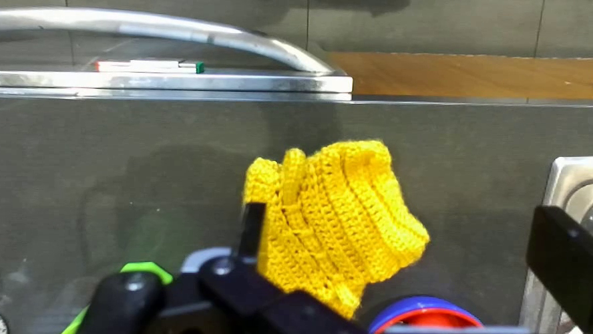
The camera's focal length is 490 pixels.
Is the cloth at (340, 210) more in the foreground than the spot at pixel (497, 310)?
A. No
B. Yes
B

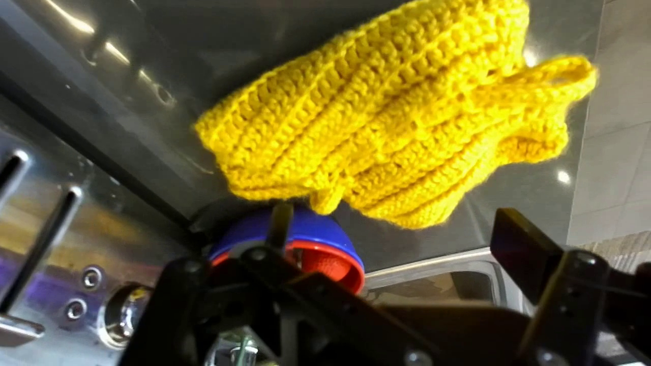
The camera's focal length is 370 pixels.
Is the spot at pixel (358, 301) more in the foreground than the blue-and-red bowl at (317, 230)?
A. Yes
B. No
A

